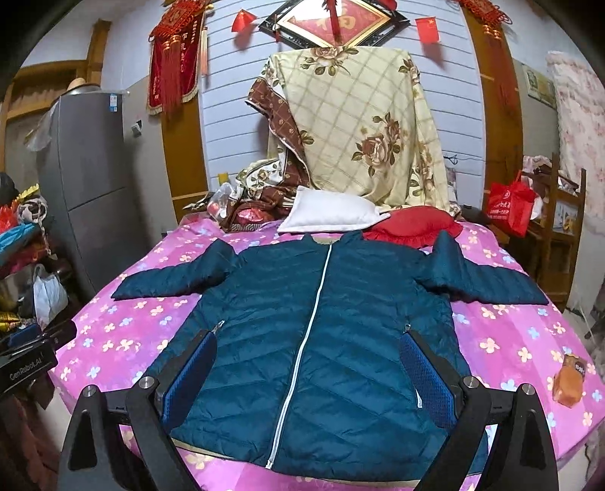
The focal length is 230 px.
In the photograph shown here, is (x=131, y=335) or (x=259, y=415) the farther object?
(x=131, y=335)

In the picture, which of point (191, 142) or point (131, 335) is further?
point (191, 142)

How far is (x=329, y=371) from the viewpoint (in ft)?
1.001

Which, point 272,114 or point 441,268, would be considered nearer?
point 441,268

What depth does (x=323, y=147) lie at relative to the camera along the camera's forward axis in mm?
1070

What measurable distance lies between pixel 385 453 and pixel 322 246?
593 millimetres

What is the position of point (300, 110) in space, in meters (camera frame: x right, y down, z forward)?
(-0.025, -0.772, 0.951)

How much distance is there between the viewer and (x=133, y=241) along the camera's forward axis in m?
1.338

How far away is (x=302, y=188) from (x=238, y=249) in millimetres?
519

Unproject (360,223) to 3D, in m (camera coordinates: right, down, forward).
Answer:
(0.205, -0.168, 0.844)

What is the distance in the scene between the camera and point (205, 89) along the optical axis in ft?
3.501

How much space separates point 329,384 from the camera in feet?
0.937

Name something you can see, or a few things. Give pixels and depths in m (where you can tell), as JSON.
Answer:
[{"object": "red cushion", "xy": [411, 224], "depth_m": 0.760}, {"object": "jacket", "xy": [313, 335], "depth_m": 0.380}, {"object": "pillow", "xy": [333, 215], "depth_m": 0.886}, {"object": "bed", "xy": [507, 340]}]

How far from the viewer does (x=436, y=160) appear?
0.893m

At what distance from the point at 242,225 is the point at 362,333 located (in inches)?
34.73

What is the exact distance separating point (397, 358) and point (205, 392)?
0.290 metres

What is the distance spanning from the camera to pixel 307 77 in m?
0.875

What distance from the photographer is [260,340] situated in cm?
37.3
